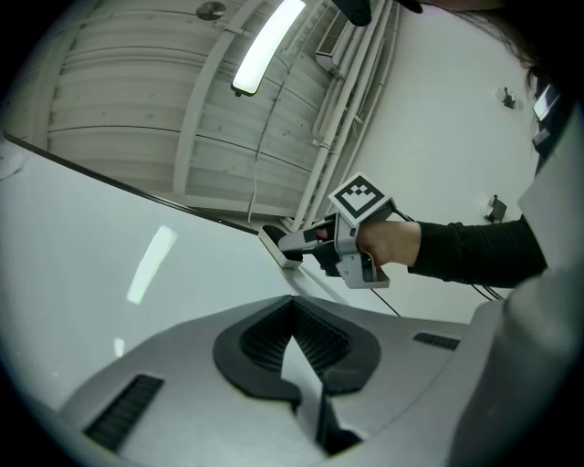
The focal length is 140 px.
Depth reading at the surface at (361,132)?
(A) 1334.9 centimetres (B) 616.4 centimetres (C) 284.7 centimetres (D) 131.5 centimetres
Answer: (D)
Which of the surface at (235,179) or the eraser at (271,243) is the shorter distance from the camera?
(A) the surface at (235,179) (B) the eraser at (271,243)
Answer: (B)
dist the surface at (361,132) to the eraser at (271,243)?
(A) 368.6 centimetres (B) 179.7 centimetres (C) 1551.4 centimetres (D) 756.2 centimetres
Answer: (B)
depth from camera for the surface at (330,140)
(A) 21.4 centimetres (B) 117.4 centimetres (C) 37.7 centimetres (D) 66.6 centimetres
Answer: (B)
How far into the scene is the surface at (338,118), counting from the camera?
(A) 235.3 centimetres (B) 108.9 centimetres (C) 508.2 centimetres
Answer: (B)
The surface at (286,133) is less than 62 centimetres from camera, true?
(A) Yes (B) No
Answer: (B)
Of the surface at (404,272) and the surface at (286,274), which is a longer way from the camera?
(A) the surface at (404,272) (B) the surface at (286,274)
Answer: (A)
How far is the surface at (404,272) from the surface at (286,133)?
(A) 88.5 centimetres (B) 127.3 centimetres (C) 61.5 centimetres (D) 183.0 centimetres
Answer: (D)
